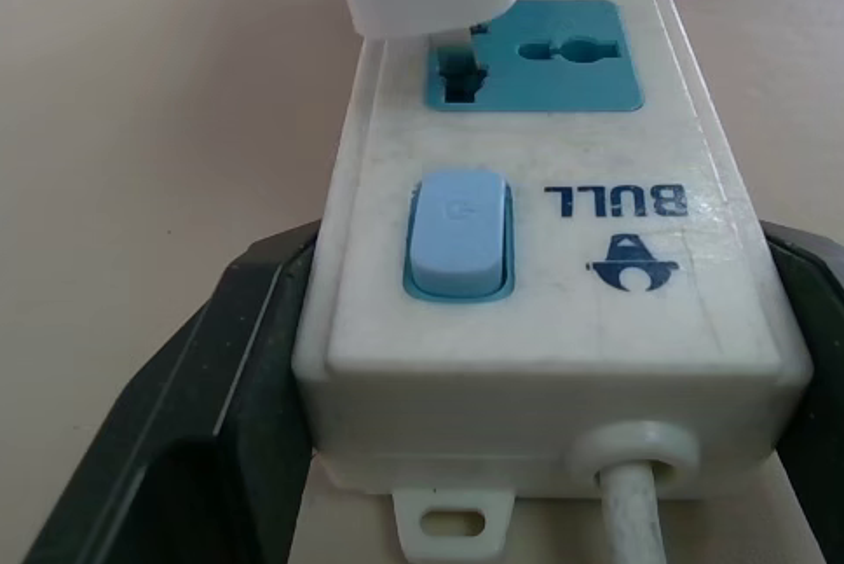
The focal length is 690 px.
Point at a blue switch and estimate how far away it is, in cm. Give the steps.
Location: (457, 234)
Edge pixels: (410, 234), (506, 234)
Size in pixels = 506 − 410 = 96 px
Real size ≈ 1.1 cm
Depth = focal length × real size / size in pixels = 690 × 1.1 / 96 = 7.9 cm
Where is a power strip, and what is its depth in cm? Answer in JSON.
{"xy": [635, 336], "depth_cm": 7.4}
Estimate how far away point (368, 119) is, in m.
0.10
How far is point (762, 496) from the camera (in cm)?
8.4
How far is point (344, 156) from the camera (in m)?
0.10
